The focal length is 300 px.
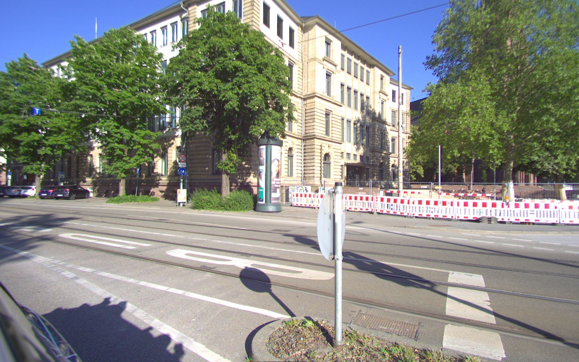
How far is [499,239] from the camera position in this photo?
9.26 meters

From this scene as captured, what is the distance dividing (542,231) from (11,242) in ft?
55.8

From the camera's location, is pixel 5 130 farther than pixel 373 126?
No

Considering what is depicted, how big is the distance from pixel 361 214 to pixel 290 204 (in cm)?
883

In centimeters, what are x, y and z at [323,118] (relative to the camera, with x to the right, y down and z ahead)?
(429, -673, 3394)

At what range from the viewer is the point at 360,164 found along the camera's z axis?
37.2 metres

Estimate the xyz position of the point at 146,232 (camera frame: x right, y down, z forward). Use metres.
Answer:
(-4.43, 1.64, 9.60)

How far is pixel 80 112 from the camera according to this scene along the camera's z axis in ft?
72.5

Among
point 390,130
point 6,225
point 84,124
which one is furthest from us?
point 390,130

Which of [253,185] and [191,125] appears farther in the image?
[253,185]

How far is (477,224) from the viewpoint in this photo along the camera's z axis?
45.0ft

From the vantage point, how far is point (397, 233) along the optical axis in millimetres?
10608

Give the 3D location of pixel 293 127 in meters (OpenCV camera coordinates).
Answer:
(0.93, -5.57, 32.82)

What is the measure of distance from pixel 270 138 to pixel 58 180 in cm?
4069

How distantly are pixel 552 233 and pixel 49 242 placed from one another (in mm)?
16407

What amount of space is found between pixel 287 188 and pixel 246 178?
4.01m

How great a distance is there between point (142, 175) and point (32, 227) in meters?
23.7

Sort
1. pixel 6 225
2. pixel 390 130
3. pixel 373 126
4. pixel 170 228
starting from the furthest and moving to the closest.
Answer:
pixel 390 130 → pixel 373 126 → pixel 6 225 → pixel 170 228

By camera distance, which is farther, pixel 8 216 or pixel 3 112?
pixel 3 112

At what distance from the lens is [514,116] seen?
23845mm

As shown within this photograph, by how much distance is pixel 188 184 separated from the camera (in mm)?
28900

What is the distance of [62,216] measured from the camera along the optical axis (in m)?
15.4

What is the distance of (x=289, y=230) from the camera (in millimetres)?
10465
